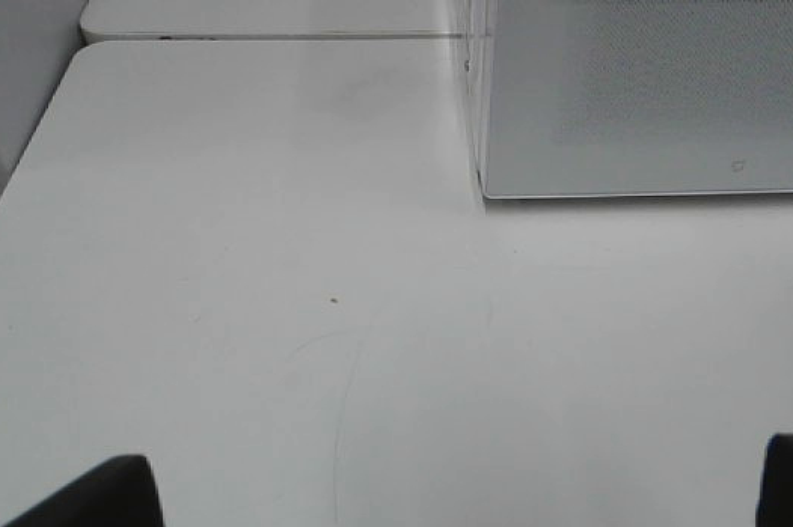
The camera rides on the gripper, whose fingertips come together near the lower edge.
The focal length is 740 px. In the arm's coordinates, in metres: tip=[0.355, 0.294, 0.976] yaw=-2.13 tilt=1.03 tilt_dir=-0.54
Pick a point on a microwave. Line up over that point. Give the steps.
Microwave: pixel (597, 97)
Spot straight below the gripper: below the picture
Error right in the picture ≈ 0.087 m
Error up in the picture ≈ 0.367 m
Picture right, in the arm's axes = (cos(yaw), sin(yaw)) = (cos(-2.13), sin(-2.13)) = (-0.531, -0.848)
Picture up, in the arm's axes = (-sin(yaw), cos(yaw)) = (0.848, -0.531)
Move = error right × picture right + error up × picture up = 0.087 × (-0.531, -0.848) + 0.367 × (0.848, -0.531) = (0.265, -0.269) m
New position = tip + move = (0.355, 0.294) + (0.265, -0.269) = (0.620, 0.025) m
Distance to move = √(0.265² + (-0.269)²) = 0.378 m
Lined up to begin with (within 0.02 m)? 0.378 ≥ 0.02, so no
